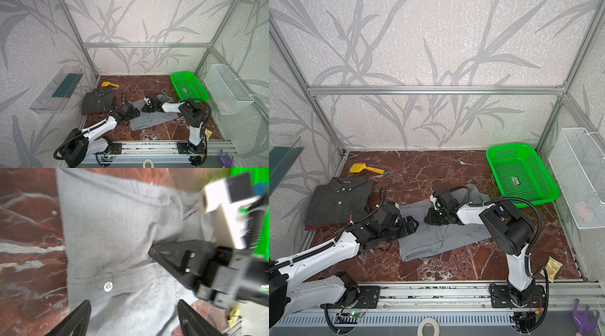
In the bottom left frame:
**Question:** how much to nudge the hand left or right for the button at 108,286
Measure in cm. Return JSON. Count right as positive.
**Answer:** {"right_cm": -3.6}

